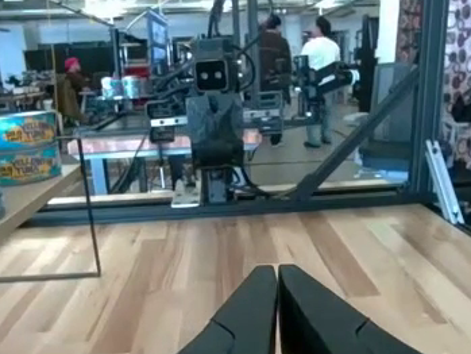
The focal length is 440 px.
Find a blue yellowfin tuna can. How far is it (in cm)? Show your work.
Position in the image: (26, 130)
Opposite edges: (10, 115), (13, 147)
Size in pixels = √((13 - 10)² + (147 - 115)²) = 32 px
True size ≈ 3.1 cm
Depth = focal length × true size / size in pixels = 440 × 3.1 / 32 = 42.6 cm
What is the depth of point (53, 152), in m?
0.46
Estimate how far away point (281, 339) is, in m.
0.10
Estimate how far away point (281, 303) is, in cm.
9.0
